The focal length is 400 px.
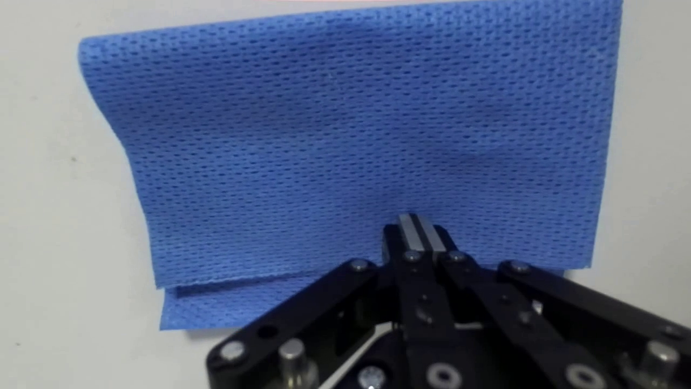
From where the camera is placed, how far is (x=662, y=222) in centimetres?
18.6

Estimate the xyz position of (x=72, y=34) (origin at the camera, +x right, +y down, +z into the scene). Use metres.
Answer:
(-0.108, -0.064, 0.156)

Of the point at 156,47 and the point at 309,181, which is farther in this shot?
the point at 309,181

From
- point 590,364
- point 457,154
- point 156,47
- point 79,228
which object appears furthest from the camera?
point 79,228

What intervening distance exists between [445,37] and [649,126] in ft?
0.340

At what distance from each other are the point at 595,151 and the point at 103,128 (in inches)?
7.98

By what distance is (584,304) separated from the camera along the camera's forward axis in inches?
4.27

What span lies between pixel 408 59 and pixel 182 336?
17.7 cm

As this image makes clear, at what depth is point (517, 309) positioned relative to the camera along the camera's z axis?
0.099 meters

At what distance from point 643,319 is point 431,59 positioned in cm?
10.1

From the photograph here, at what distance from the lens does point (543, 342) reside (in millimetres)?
87

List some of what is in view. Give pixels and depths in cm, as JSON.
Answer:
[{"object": "blue cloth", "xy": [323, 151], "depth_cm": 15.8}]

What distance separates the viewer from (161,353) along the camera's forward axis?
21.3 centimetres

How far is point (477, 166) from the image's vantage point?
0.529 ft

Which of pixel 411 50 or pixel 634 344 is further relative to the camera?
pixel 411 50

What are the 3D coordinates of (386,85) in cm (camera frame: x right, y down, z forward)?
(1.5, -4.1, 14.6)

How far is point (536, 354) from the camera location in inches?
3.24

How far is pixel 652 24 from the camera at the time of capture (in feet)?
0.510
